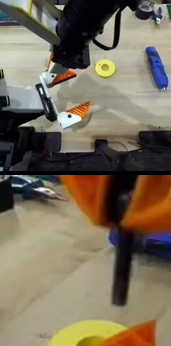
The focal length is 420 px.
Of the two, the thin dark rod seen at (122, 262) and the point at (141, 305), which one is farther back?
I think the point at (141, 305).
What's farther from the viewpoint: the point at (44, 316) or the point at (113, 226)?
The point at (44, 316), by depth.
Who's closer to the camera, the point at (104, 317) or the point at (50, 194)?
The point at (104, 317) is in front.
Verify: the point at (8, 184) has smaller depth from the camera than the point at (0, 314).
no
What is the true 3D distance from the point at (141, 305) to the thin dark rod seen at (122, 262)? Give it in cm.
The distance is about 38.1 centimeters.
What's the straight distance from the point at (113, 226) over to the point at (104, 317)? Give it in cm.
It's about 36.8 centimeters.
Find the real distance, not the image one, between the point at (44, 316) and the point at (0, 314). Give it in cm.
approx 4.8 centimeters
